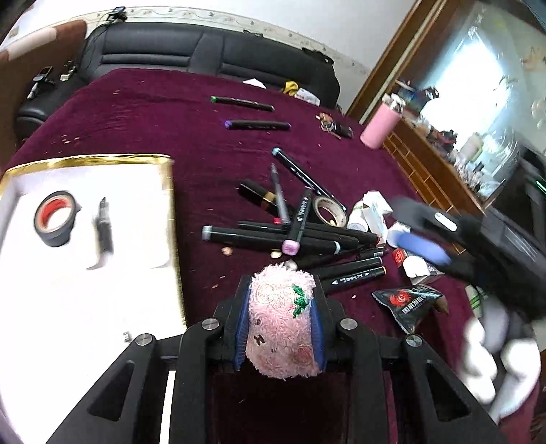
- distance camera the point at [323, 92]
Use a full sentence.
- From the viewpoint of this photo, the point at [323, 92] is 1.344 metres away.
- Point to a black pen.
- [103, 226]
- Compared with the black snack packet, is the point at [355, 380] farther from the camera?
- nope
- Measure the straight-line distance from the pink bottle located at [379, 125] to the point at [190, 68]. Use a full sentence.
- A straight line from the pink bottle located at [379, 125] to the point at [190, 68] would be 1.116 metres long.
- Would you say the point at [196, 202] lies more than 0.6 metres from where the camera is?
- nope
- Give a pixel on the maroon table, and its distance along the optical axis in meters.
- [132, 126], 0.277 metres
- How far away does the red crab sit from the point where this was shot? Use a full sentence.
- No red crab in view, so I can't say.
